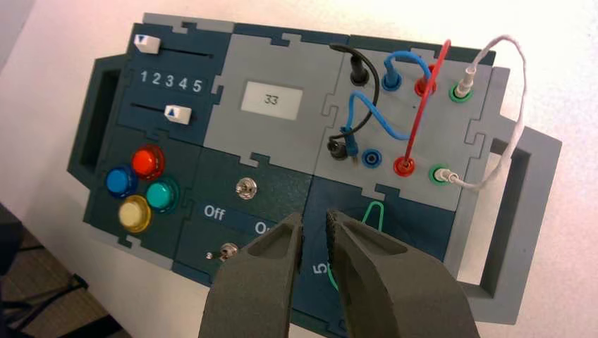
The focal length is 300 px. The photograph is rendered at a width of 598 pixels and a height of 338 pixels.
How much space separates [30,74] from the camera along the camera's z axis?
1.489ft

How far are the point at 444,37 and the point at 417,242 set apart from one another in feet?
0.69

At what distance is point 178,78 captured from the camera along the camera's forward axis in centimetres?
26.9

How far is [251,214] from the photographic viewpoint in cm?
24.0

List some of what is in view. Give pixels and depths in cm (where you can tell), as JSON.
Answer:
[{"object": "blue wire", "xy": [381, 121]}, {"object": "empty blue socket", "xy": [370, 157], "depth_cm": 21.7}]

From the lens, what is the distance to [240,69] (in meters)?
0.25

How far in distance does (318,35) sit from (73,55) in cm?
39.8

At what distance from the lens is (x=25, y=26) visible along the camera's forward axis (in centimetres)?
46.6

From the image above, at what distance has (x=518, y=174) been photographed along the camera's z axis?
0.20 m

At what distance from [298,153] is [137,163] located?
146 mm

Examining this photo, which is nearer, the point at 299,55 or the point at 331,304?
the point at 331,304

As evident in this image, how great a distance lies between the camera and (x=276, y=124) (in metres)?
0.24

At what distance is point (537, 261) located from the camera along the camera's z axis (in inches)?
10.10

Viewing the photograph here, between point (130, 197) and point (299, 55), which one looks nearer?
point (299, 55)

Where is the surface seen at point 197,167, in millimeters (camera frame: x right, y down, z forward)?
(-85, 0, 258)

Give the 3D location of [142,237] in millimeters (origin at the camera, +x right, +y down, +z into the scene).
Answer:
(-138, 63, 268)

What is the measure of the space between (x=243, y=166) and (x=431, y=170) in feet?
0.46

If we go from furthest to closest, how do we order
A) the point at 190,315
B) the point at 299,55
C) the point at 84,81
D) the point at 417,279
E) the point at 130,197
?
1. the point at 84,81
2. the point at 190,315
3. the point at 130,197
4. the point at 299,55
5. the point at 417,279
